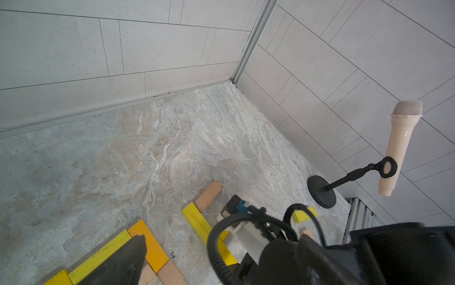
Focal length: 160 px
gripper pushed 5.5 cm where it points... still short of the yellow building block at pixel 157,258? True or false?
Answer:
true
Does the yellow building block at pixel 157,258 lie left or right of the jaws?
Answer:
left
